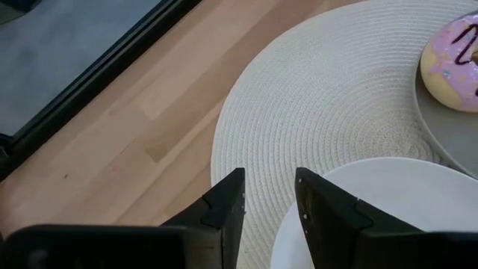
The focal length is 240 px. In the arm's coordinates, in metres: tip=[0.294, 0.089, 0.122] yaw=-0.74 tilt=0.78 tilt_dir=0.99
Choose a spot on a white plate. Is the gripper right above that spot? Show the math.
White plate: at (423, 193)
Spot straight below the gripper: (273, 211)
Offset right in the picture ≈ 0.126 m
Offset up in the picture ≈ 0.011 m
Picture right, in the arm's axes = (cos(yaw), sin(yaw)) = (cos(-0.74), sin(-0.74)) = (0.738, -0.674)
Picture up, in the arm's axes = (-sin(yaw), cos(yaw)) = (0.674, 0.738)
Move = offset right × picture right + offset up × picture up = 0.126 × (0.738, -0.674) + 0.011 × (0.674, 0.738) = (0.100, -0.077) m
Goal = tip + move = (0.294, 0.089) + (0.100, -0.077) = (0.394, 0.012) m
Length of the move = √(0.100² + (-0.077)²) = 0.126 m
Lined up (within 0.02 m)? 0.126 ≥ 0.02, so no
